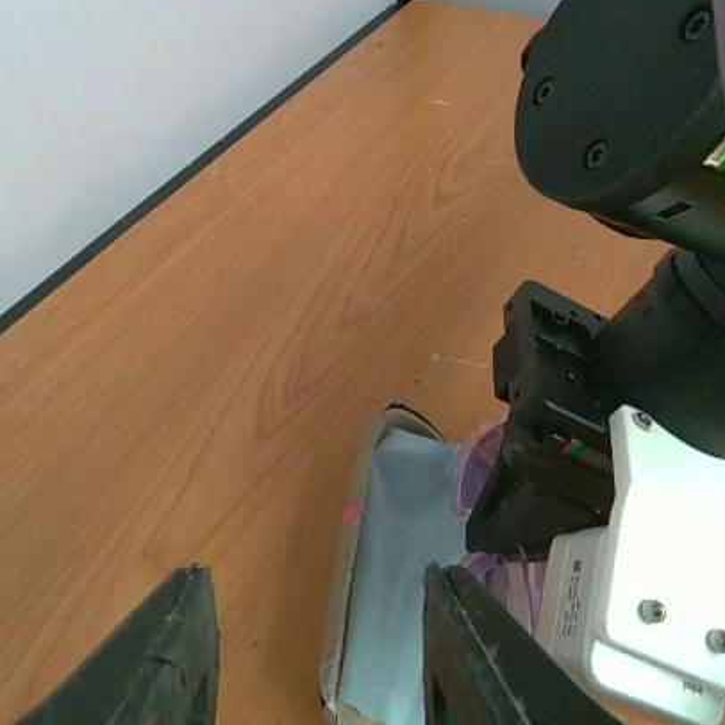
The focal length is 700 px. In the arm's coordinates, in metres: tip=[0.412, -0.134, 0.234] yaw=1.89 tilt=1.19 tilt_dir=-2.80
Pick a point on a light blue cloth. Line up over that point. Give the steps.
Light blue cloth: pixel (411, 527)
Spot straight below the gripper: below the image
Error right in the image ≈ 0.028 m
Error up in the image ≈ 0.120 m
Image right, in the arm's axes = (cos(yaw), sin(yaw)) = (cos(1.89), sin(1.89)) = (-0.314, 0.949)
Image up, in the arm's axes = (-sin(yaw), cos(yaw)) = (-0.949, -0.314)
Move = error right × image right + error up × image up = 0.028 × (-0.314, 0.949) + 0.120 × (-0.949, -0.314) = (-0.123, -0.011) m
New position = tip + move = (0.412, -0.134) + (-0.123, -0.011) = (0.289, -0.145) m
Distance to move = √((-0.123)² + (-0.011)²) = 0.123 m
Lined up to begin with (within 0.02 m)? 0.123 ≥ 0.02, so no
